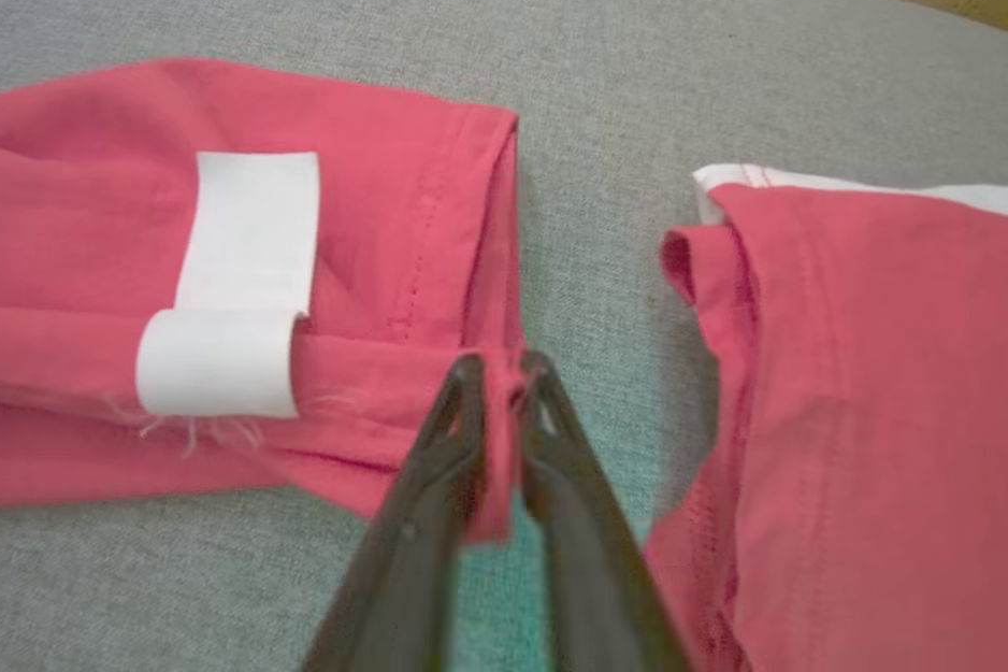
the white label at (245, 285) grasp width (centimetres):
2.8
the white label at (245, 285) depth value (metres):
0.108
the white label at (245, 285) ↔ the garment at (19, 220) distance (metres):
0.057
